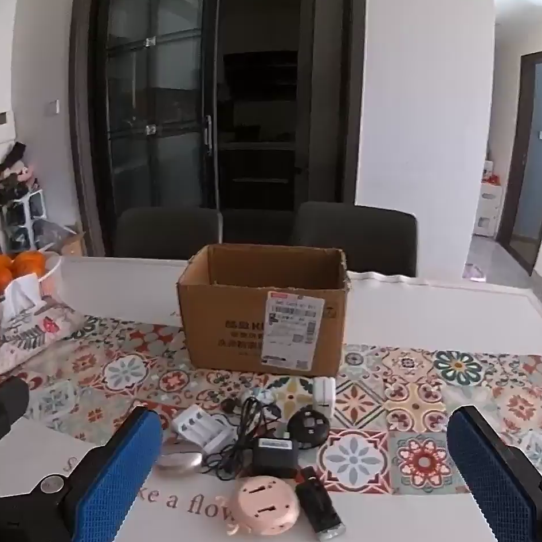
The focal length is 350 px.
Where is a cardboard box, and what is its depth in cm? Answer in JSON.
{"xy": [259, 309], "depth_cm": 47.2}
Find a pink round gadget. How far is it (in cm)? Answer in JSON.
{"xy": [265, 505], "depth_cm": 31.7}
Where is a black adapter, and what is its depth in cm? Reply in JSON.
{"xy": [275, 456], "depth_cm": 37.8}
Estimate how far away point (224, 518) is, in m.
0.332
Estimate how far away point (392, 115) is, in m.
1.358
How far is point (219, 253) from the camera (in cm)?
57.8
